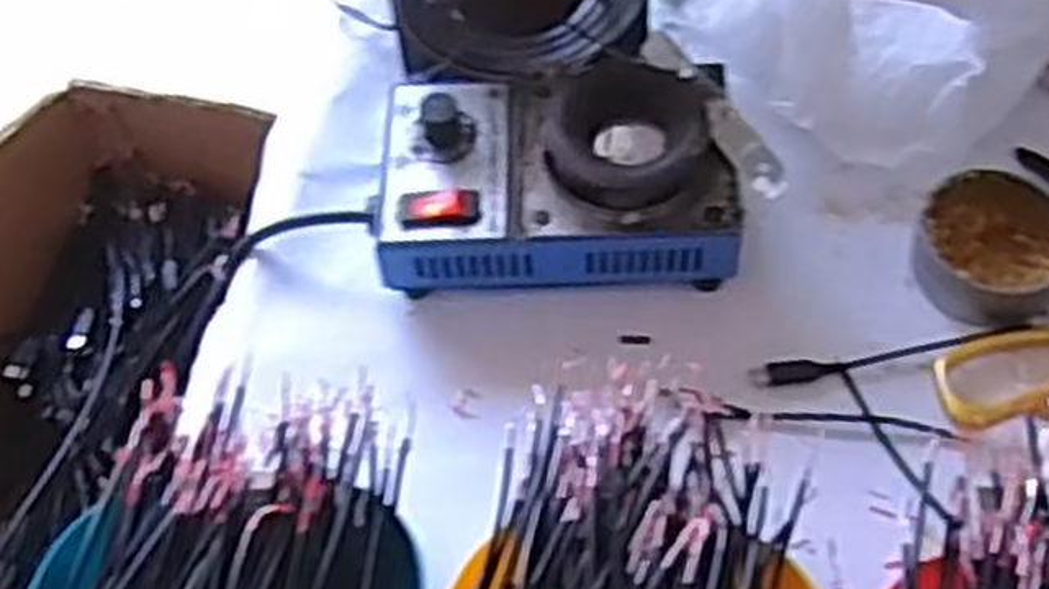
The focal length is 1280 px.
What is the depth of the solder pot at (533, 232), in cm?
54.8
